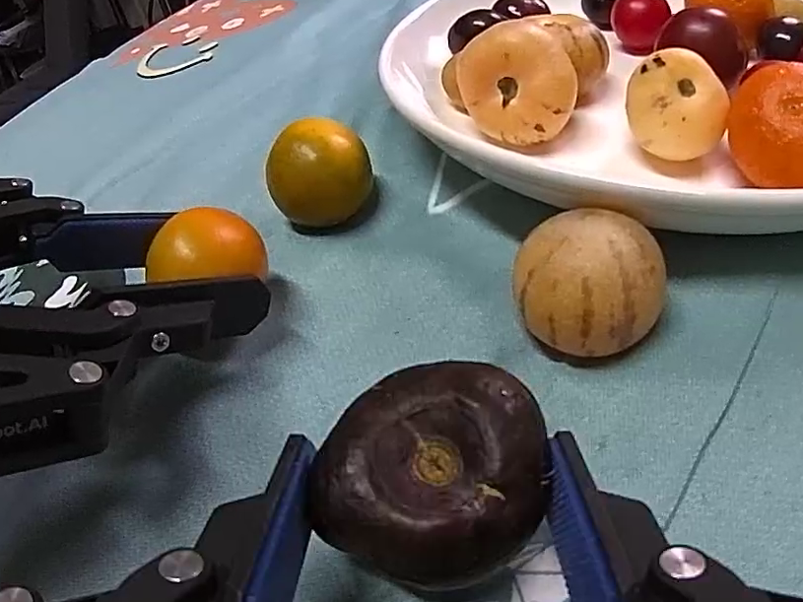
(1) If a scanner bar swept this photo starting at its right side, which would it pass over sooner, the dark purple fruit located at (429, 477) or the smaller yellow-orange round fruit located at (198, 241)?
A: the dark purple fruit
B: the smaller yellow-orange round fruit
Solution: A
(2) Which half of the frame is the worse place to drop a tool that must not touch the tan striped melon-like fruit located at (587, 272), right or left?
A: left
B: right
Solution: B
(3) Is the smaller yellow-orange round fruit located at (198, 241) closest to the left or right edge of the photo?
A: left
B: right
Solution: A
(4) In image terms, which way, right or left, should the gripper shift to go from the tan striped melon-like fruit located at (587, 272) over to the dark purple fruit located at (429, 477)?
A: left
B: right
Solution: A
(5) With a gradient filter shading the lower part of the frame, which of the dark purple fruit located at (429, 477) or the smaller yellow-orange round fruit located at (198, 241) receives heavier shading?
A: the dark purple fruit
B: the smaller yellow-orange round fruit
Solution: A
